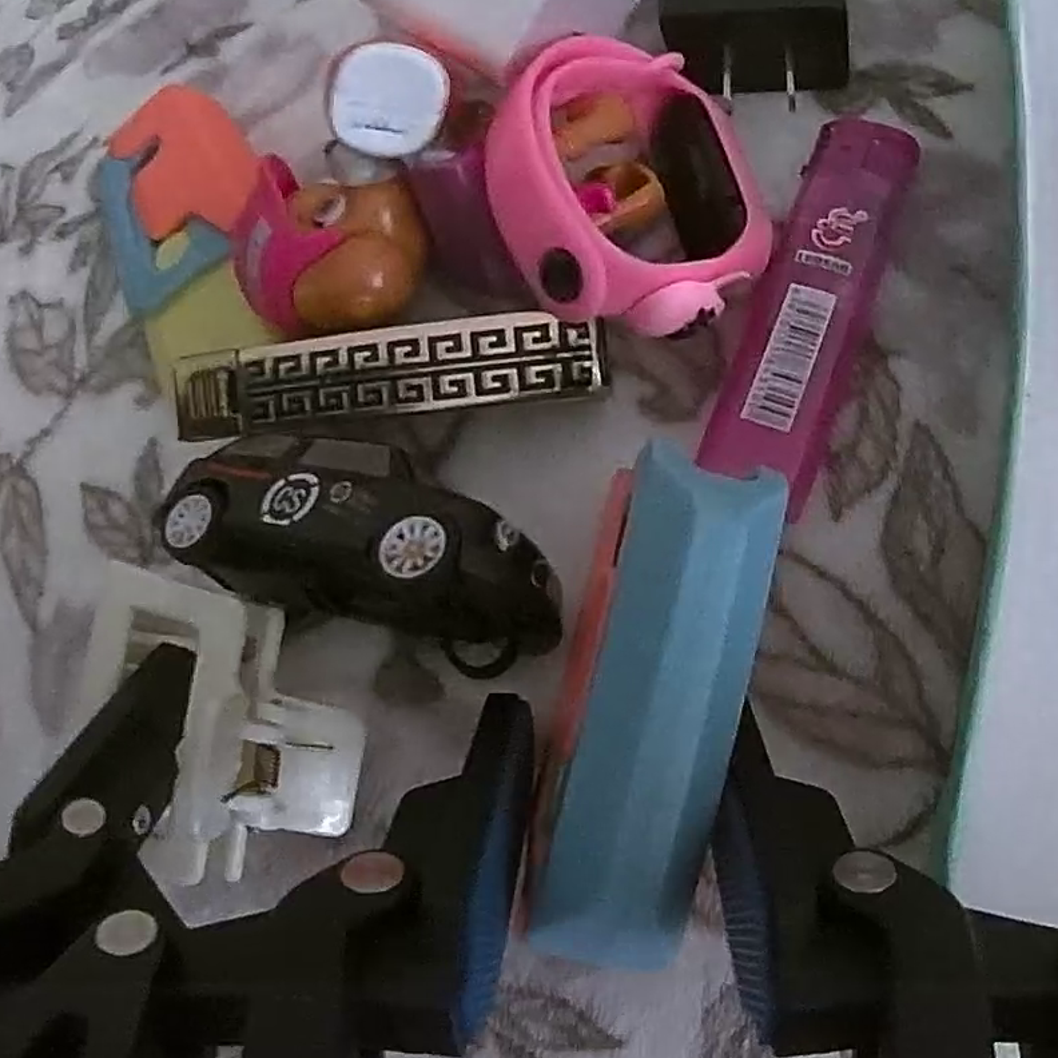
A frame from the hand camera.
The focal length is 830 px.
Would you say the black toy car is wider than 0.5 inches?
yes
Could you tell me the width of the gold patterned bar?
0.6 inches
Taking depth into account, what's the distance between the black toy car at (294, 521) and the purple tube at (806, 323)?
3.5 inches
